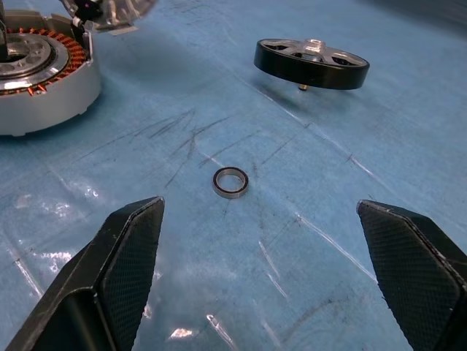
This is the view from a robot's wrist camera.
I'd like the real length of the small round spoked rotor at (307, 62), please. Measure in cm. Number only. 8.0
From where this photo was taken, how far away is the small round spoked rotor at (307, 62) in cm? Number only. 18.7
